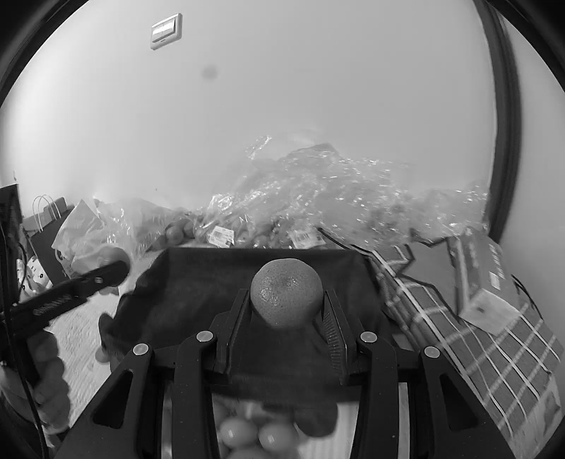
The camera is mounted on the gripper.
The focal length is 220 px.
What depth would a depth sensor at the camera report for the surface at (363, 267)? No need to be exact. approx. 0.29 m
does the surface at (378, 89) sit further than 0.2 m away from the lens yes
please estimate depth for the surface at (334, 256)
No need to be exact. approx. 0.32 m
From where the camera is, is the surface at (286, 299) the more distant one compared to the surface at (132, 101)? no
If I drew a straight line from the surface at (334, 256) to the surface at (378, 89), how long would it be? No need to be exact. approx. 0.34 m
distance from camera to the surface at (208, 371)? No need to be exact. approx. 0.06 m
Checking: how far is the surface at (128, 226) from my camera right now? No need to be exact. approx. 0.31 m
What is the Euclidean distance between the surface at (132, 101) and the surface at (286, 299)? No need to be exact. approx. 0.61 m
